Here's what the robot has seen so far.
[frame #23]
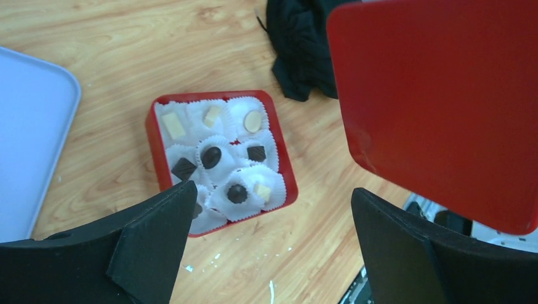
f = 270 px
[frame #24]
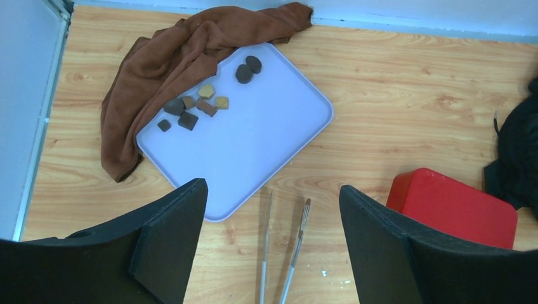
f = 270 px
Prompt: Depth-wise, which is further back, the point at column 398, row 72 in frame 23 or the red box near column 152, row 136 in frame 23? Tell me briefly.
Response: The red box near column 152, row 136 in frame 23 is deeper.

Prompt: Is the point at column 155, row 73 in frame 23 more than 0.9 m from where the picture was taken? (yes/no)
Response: No.

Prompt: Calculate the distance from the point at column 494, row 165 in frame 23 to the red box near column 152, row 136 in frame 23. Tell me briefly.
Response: Around 0.355 m, point to point.

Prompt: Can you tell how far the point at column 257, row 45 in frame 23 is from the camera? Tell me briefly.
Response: 0.521 m.

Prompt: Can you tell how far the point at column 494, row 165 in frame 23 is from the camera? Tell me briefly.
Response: It's about 0.197 m away.

